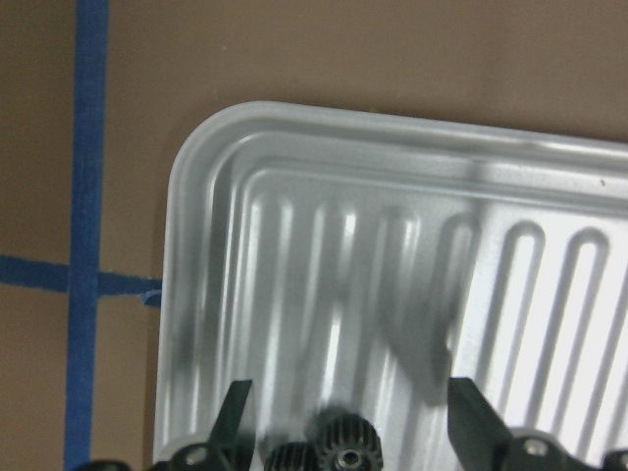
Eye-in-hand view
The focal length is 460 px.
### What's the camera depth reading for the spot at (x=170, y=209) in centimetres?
approximately 13.9cm

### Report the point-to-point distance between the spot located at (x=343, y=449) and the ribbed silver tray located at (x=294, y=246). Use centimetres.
approximately 6.8cm

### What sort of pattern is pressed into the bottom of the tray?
It has a row of long parallel ridges with rounded ends.

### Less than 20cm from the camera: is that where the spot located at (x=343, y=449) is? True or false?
true

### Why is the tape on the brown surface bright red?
It isn't red; it's blue.

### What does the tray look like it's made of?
Shiny metal, perhaps aluminium

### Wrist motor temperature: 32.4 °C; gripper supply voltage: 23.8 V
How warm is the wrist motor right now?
The wrist motor is at 32.4 °C.

